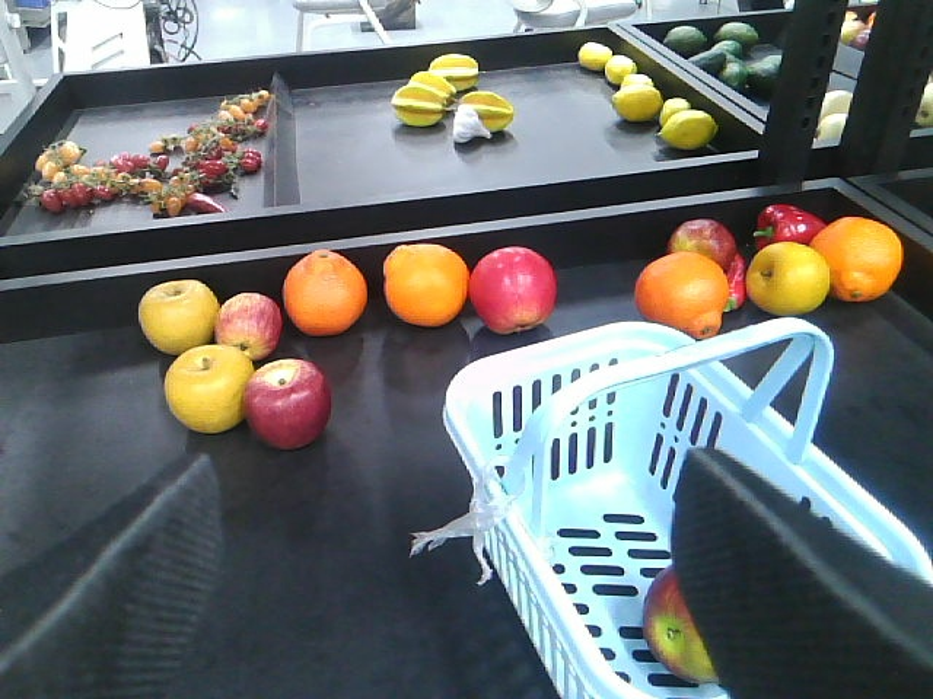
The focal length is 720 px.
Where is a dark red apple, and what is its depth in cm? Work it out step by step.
Position in the image: (704, 236)
Edges: (674, 230), (737, 250)
Span in the image = sqrt((737 - 674)**2 + (250 - 230)**2) = 66 px
Actual span ~ 7.3 cm
Depth = focal length * actual span / span in the image = 720 * 7.3 / 66 = 79.6 cm
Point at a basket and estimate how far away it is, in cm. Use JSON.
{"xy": [556, 421], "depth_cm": 35.6}
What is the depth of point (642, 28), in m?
1.51
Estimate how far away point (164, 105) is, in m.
1.45
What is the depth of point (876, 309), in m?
0.80
